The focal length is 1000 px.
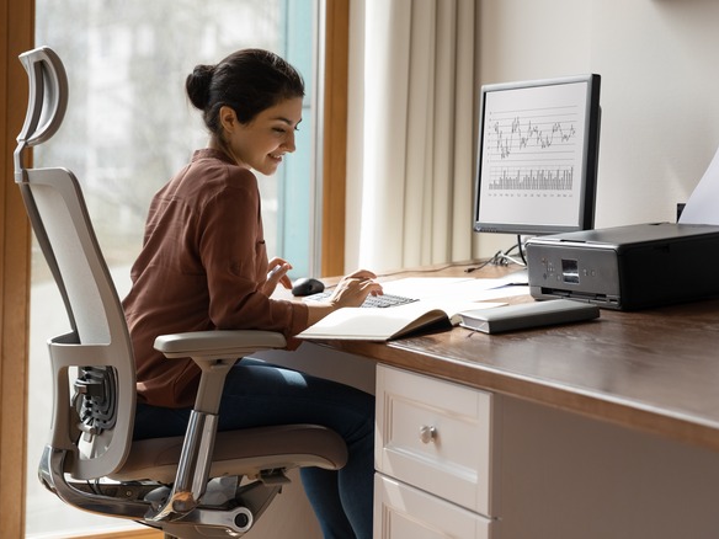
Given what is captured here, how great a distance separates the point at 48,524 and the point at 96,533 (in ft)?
0.41

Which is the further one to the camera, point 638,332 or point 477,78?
point 477,78

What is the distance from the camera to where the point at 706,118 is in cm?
203

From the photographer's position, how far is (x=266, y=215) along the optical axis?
2.88 meters

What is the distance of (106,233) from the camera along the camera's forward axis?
258cm

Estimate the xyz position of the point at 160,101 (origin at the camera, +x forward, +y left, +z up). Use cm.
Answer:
(261, 52, 44)

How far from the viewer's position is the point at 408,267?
2735 millimetres

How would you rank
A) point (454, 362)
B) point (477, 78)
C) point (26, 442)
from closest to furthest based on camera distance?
point (454, 362) < point (26, 442) < point (477, 78)

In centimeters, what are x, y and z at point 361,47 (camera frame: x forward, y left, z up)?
(287, -1, 64)

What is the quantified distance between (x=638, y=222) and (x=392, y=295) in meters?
0.63

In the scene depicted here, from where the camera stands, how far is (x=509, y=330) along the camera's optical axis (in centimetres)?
146

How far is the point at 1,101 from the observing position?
7.73 ft

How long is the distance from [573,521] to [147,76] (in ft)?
5.70

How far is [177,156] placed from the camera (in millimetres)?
2647

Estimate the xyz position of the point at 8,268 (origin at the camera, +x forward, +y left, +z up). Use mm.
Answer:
(2389, 854, 1)

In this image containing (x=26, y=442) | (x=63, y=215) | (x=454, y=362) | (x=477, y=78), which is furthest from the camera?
(x=477, y=78)

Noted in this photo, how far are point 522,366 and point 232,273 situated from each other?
21.9 inches

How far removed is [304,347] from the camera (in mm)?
2194

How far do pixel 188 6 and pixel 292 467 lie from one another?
148cm

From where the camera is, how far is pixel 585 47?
252cm

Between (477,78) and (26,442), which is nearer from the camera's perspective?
(26,442)

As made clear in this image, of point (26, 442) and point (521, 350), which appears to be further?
point (26, 442)

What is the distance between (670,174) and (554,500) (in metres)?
1.05
